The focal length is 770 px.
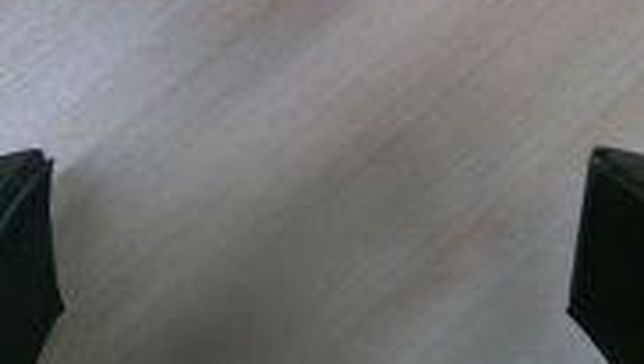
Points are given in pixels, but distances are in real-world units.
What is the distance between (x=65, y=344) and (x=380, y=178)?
0.176ft

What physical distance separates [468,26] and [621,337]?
0.176ft

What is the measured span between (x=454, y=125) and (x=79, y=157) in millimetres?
58

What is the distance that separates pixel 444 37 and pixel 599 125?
0.030m

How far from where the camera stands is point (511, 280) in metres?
0.126

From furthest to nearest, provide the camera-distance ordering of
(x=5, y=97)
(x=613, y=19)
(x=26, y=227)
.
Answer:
(x=613, y=19) → (x=5, y=97) → (x=26, y=227)

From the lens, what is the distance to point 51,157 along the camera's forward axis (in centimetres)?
10.9

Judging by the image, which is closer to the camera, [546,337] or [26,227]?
[26,227]

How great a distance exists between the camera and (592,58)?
12.9cm

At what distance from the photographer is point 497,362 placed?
0.412 ft

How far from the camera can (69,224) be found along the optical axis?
0.111 m

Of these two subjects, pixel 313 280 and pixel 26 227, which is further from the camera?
pixel 313 280

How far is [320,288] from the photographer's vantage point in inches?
4.70

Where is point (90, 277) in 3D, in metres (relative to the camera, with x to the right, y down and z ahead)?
(-0.035, 0.014, 0.112)

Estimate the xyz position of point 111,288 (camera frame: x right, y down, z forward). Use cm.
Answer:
(-3.1, 1.6, 11.3)

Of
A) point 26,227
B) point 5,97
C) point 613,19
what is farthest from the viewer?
point 613,19

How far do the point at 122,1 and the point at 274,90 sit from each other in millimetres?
27

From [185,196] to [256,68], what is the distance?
22mm

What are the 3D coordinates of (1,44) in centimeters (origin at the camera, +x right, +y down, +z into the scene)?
(-4.7, -2.0, 10.9)

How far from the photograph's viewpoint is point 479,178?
0.125 meters

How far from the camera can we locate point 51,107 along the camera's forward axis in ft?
0.362

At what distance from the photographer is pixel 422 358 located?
0.123m

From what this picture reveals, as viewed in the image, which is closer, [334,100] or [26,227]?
[26,227]
